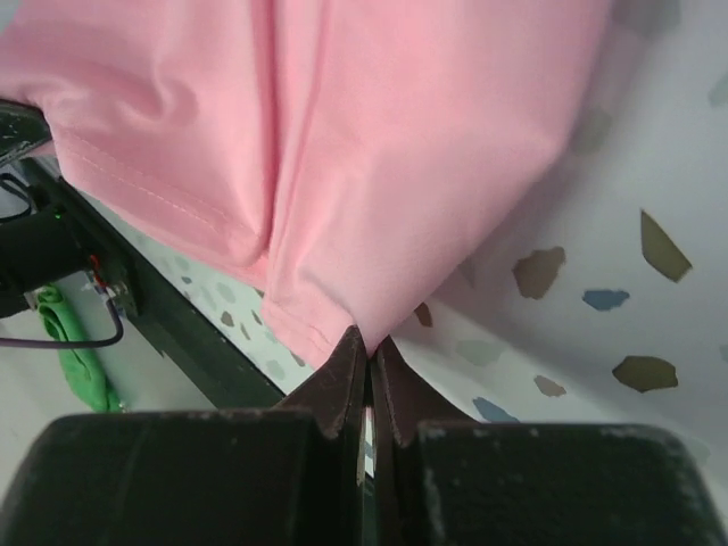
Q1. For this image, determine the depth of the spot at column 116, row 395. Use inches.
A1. 31.0 inches

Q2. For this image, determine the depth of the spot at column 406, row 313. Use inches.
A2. 5.5 inches

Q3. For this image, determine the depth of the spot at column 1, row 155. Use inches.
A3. 7.4 inches

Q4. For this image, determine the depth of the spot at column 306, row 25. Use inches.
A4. 5.4 inches

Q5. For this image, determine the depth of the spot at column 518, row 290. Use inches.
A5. 5.4 inches

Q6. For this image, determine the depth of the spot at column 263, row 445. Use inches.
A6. 1.3 inches

